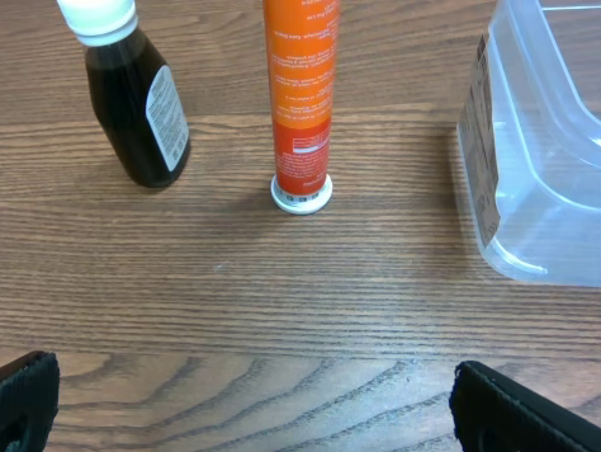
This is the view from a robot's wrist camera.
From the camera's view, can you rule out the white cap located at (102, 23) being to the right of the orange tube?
Yes.
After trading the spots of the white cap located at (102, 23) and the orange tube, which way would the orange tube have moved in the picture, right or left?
Left.
